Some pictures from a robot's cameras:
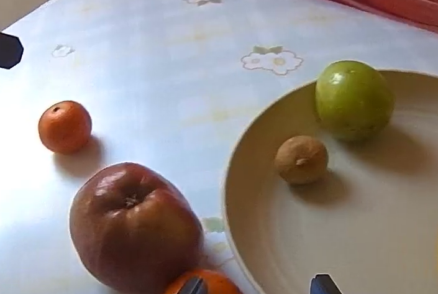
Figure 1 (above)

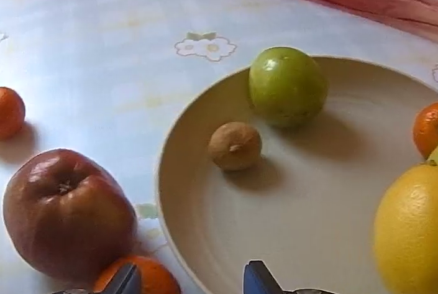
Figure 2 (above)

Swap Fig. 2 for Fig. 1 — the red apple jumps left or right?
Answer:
right
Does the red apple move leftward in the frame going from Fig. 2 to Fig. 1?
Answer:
no
